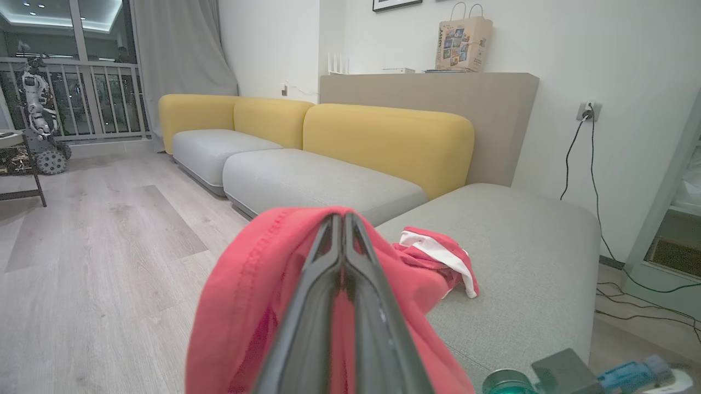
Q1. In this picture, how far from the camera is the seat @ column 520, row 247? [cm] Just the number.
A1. 71.1

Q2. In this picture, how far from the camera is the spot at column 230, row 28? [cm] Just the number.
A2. 323.4

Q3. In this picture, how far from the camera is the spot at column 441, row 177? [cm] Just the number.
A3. 130.1

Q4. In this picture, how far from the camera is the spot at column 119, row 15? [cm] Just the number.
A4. 283.4

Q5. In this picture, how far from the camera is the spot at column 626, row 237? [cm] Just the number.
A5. 121.3

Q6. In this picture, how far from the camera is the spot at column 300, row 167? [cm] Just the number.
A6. 139.3

